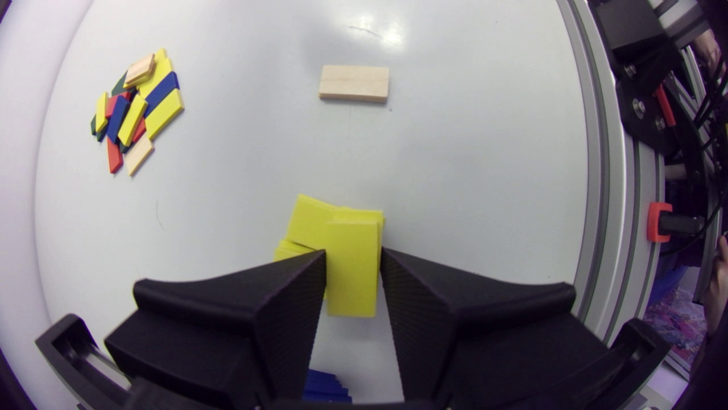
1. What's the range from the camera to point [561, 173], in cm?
13.0
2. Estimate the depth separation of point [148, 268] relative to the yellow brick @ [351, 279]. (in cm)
4.1
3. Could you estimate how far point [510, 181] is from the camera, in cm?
13.4
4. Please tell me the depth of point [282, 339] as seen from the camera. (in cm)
6.0
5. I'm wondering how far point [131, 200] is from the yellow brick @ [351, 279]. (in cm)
20.0
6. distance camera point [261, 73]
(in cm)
15.5
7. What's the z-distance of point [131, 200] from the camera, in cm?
16.3
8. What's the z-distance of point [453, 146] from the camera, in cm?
13.9
